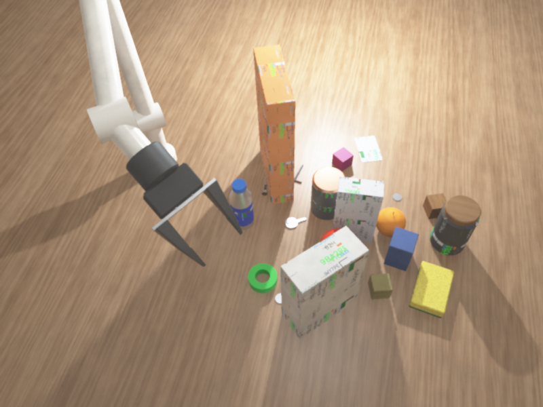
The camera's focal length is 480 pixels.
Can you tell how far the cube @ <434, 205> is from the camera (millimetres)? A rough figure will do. 1079 mm
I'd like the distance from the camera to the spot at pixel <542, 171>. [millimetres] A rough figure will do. 1179 mm
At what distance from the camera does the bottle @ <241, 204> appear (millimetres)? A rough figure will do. 1023 mm
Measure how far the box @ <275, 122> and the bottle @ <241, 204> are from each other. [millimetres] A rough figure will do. 198 mm
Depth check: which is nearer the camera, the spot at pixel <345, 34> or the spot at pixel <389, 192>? the spot at pixel <389, 192>
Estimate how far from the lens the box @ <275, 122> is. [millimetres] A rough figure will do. 931 mm
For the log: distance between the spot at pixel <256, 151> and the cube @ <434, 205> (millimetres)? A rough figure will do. 459 mm
